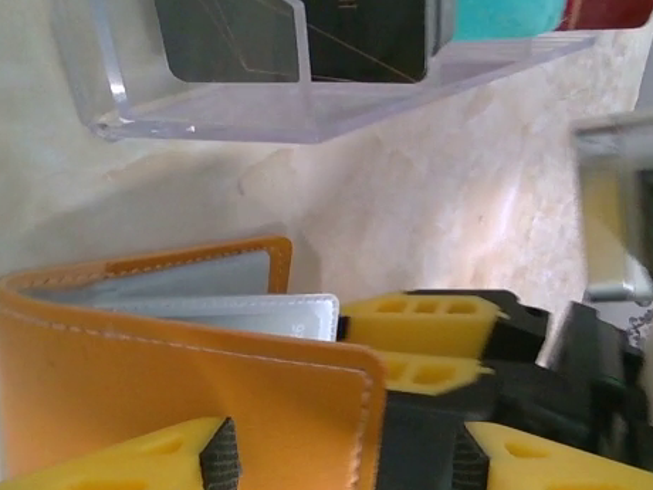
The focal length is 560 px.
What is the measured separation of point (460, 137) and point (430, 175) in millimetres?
26

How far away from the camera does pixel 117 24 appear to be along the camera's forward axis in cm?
11.4

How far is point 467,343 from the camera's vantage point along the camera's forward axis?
0.556 ft

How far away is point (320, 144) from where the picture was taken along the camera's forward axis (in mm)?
171

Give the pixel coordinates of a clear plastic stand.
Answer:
[251, 111]

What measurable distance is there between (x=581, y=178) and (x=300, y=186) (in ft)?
0.274

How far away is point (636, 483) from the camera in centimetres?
6.7

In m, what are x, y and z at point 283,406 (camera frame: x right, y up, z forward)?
(-0.007, -0.027, 0.092)

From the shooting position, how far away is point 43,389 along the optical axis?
0.101 meters

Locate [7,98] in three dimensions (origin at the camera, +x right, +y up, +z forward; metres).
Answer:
(-0.058, 0.027, 0.102)

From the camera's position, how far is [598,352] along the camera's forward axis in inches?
6.13

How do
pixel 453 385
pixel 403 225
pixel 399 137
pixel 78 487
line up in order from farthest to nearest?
pixel 403 225 > pixel 399 137 > pixel 453 385 > pixel 78 487

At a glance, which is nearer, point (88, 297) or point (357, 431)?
point (357, 431)

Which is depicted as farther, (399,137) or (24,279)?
(399,137)

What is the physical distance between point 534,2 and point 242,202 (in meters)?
0.087

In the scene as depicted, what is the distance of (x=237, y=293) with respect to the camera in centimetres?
15.7

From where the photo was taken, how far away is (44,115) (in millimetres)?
108

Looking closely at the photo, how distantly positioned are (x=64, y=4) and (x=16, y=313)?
0.058m
